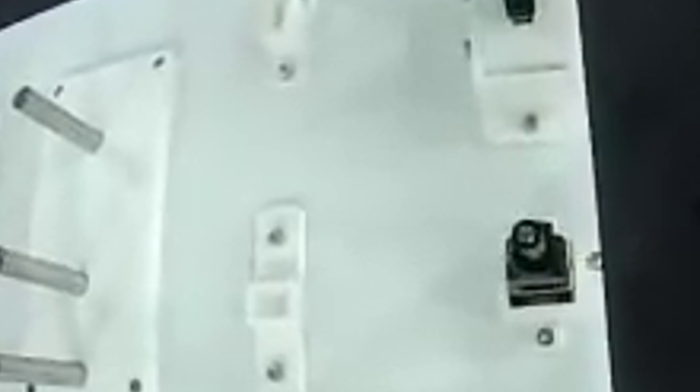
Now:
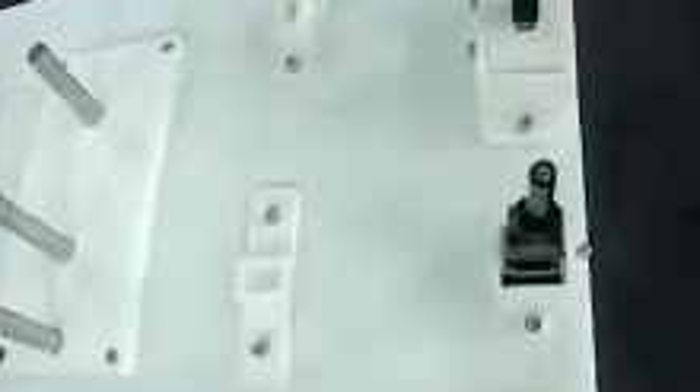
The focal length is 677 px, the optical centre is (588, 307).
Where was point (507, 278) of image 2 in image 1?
[515, 298]
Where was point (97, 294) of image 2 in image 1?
[115, 324]
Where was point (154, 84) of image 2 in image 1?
[149, 103]
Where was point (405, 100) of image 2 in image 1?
[405, 102]
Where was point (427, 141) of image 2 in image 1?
[430, 146]
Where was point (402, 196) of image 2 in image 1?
[407, 206]
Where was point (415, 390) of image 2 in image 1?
out of view
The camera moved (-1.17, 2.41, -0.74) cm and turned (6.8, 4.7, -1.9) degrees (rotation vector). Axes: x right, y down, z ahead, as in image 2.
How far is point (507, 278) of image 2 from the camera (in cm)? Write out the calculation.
In image 1: (515, 298)
Lens distortion: small
Without the rotation = (515, 298) rotated by (-6.8, -4.7, 1.9) degrees = (457, 376)
Parallax in y = 376 - 278 = 98 px
Pixels from centre = 376 - 307 = 69 px
Depth = (focal length * move down - pixels from centre * move ahead) / parallax = (677 * 2.41 - 69 * (-0.74)) / 98 = (1631.57 - (-51.06)) / 98 = 1682.63 / 98 = 17.2 cm
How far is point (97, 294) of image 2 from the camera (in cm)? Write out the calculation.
In image 1: (115, 324)
Lens distortion: too large to triangulate
Depth ≈ 16.8 cm
